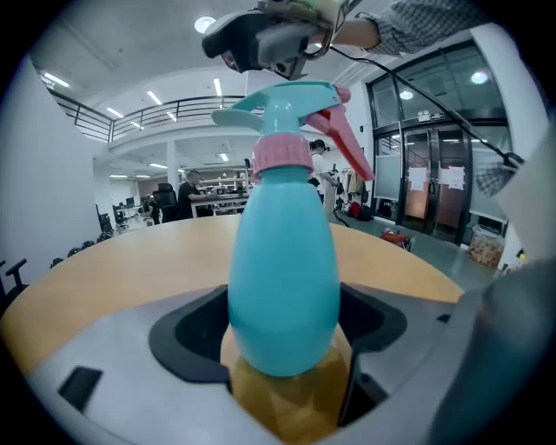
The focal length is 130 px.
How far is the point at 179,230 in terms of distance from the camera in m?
0.384

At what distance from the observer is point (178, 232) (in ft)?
1.202

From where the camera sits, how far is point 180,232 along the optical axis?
0.371 m

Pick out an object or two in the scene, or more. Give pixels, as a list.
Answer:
- teal spray bottle (282, 278)
- pink collar (282, 154)

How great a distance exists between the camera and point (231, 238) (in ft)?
1.097
